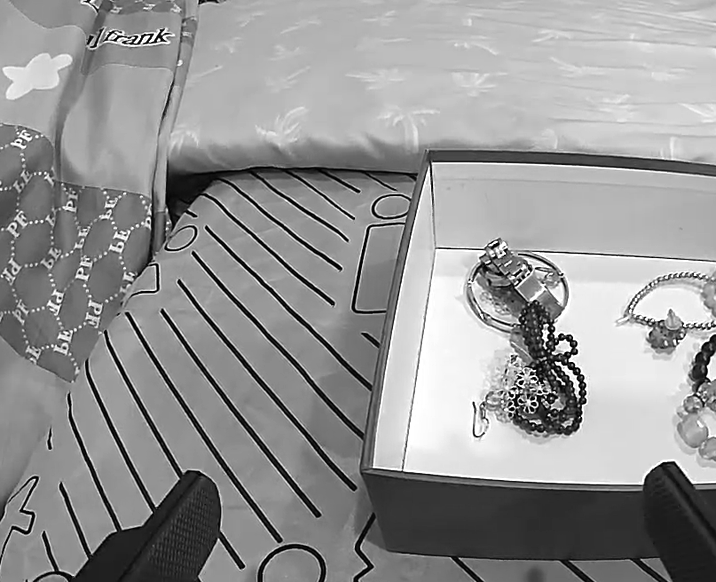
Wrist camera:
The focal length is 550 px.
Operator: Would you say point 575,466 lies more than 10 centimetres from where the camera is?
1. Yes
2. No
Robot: 1.
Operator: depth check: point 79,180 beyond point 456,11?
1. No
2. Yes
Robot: 1.
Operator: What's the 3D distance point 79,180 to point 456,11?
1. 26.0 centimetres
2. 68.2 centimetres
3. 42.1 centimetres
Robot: 3.
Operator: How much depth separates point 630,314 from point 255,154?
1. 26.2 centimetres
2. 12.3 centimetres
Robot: 2.
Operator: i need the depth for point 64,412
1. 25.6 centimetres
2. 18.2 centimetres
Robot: 1.
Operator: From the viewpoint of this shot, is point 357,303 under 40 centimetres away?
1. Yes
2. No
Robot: 1.
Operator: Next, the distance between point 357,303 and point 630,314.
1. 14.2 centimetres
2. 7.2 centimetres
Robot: 1.
